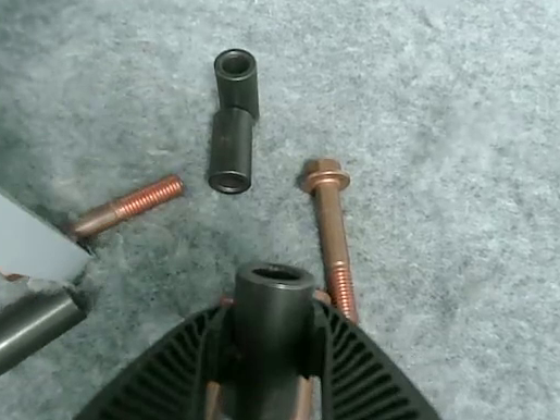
**Question:** please estimate depth for the spot at pixel (527, 357)
In inches, please. Leave out the unit.
**Answer:** 7.0

**Question:** When you look at this photo, can you tell me which of the two, the spot at pixel (423, 298) or the smooth black tube-shaped sleeve at pixel (271, 347), is positioned farther away from the camera that took it?
**Answer:** spot at pixel (423, 298)

**Question:** What distance separates the spot at pixel (519, 135) from the camera (inches)? Leave out the unit.
**Answer:** 9.0

**Question:** Pick the nearer of the spot at pixel (260, 45) and the spot at pixel (294, 278).
**Answer:** spot at pixel (294, 278)

**Question:** From the camera's point of view, is the spot at pixel (283, 182) or the spot at pixel (114, 32) farther away?
**Answer:** spot at pixel (114, 32)

**Question:** Next, the distance between the spot at pixel (260, 45) and the spot at pixel (527, 357). In inches, please. Leave out the unit.
**Answer:** 7.3

